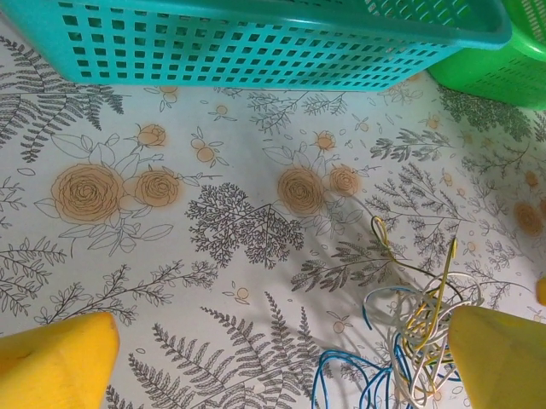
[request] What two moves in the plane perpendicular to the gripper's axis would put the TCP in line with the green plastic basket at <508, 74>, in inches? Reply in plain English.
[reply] To line the gripper up with the green plastic basket at <508, 74> in its own frame, it should move 9.0 in right and 1.8 in up.
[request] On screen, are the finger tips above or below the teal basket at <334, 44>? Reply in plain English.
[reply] The finger tips appear below the teal basket at <334, 44> in the photo.
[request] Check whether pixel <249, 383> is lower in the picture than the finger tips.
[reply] Yes.
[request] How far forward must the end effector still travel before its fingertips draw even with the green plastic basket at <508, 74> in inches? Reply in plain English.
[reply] To be level with the green plastic basket at <508, 74>, the gripper must still advance 11.1 in.
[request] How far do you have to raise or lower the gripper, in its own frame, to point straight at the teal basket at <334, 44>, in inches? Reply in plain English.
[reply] For the arm to point straight at the teal basket at <334, 44>, its up/down shift in the tool frame is 2.8 in up.
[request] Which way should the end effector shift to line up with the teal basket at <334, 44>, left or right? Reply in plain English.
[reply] The lateral correction needed for the teal basket at <334, 44> is to the right.
